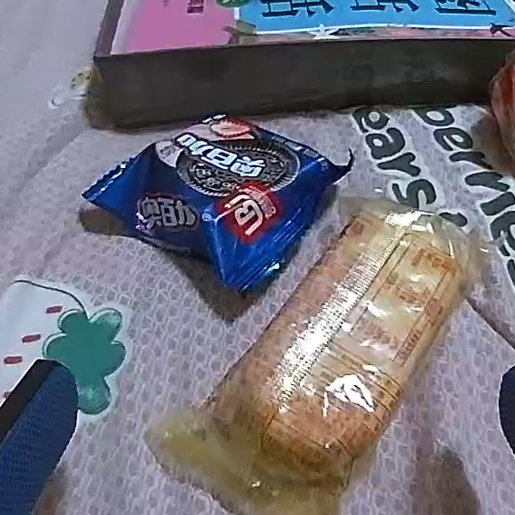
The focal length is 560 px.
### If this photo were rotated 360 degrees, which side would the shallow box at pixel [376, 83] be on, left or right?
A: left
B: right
B

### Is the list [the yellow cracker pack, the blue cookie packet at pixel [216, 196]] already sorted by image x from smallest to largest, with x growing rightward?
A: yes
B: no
B

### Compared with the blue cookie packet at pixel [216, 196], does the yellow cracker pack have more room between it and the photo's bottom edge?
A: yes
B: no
B

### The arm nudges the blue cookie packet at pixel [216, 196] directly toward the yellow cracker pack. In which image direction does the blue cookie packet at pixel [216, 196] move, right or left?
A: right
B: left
A

